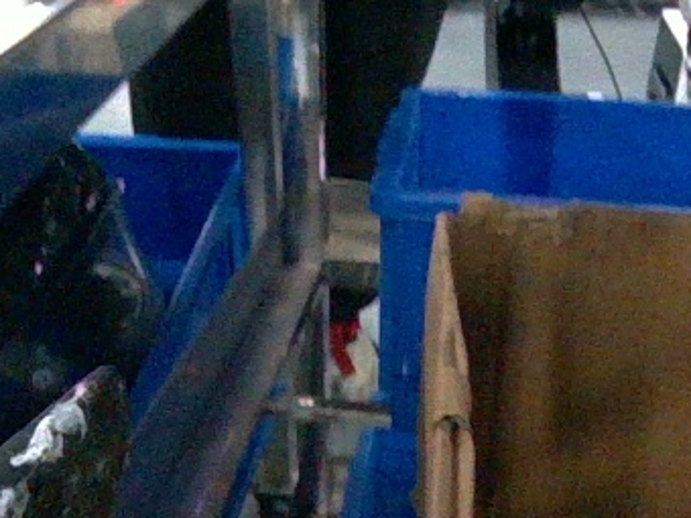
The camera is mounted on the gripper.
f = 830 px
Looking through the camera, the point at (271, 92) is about 793 millimeters away.
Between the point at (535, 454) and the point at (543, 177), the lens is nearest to the point at (535, 454).
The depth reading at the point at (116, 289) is 696 millimeters.
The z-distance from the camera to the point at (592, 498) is 424 millimeters.
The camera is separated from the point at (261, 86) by 795 millimeters.
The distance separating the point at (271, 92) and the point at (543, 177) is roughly 280 millimeters.
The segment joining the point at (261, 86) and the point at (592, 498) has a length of 517 millimeters.
